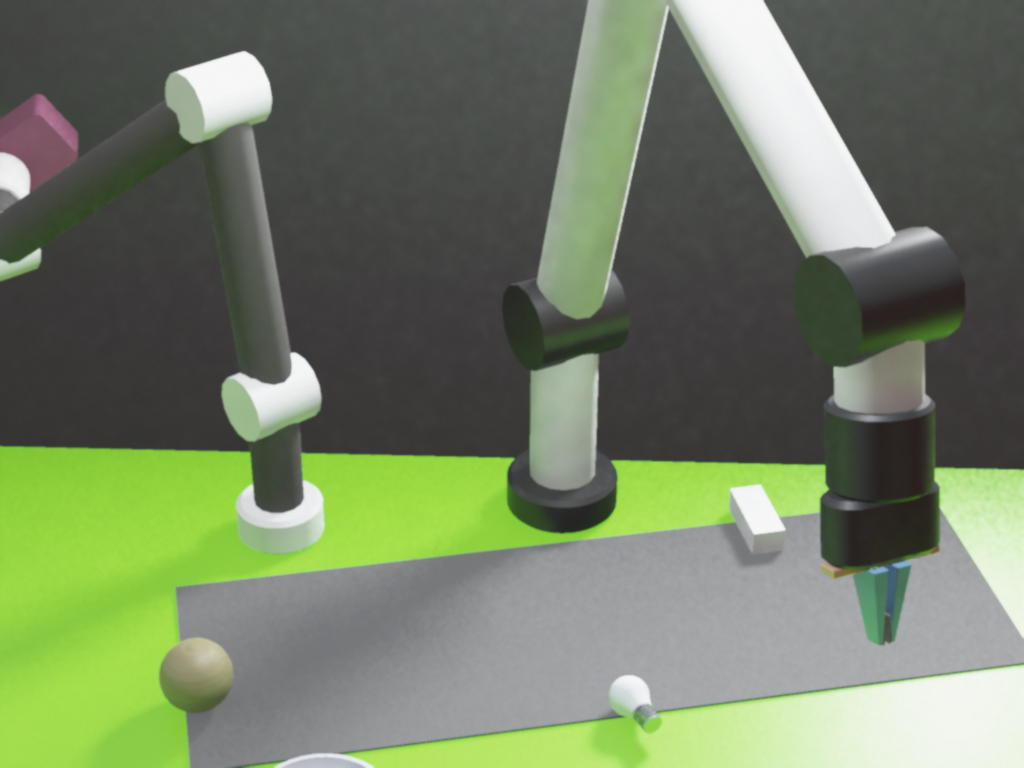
> From this vantage point, how far off is the ball located at (195, 675)?
Roughly 1.48 m
> From this vantage point, how far off is the bulb located at (634, 703)?
Roughly 1.49 m
> From this vantage point, how far off is the block located at (756, 519)?
Roughly 1.69 m
> From this vantage point, how far off is the point at (218, 75)?
Roughly 1.51 m
> From this vantage point, how far off is the point at (491, 315)?
Roughly 2.05 m
> From this vantage point, how far off is the point at (836, 515)?
Roughly 1.28 m
> What is the distance between the bulb located at (634, 703) and the point at (609, 50), measured point to point?
Roughly 0.49 m
> How much distance separates the camera from the point at (609, 50)?
Roughly 1.42 m
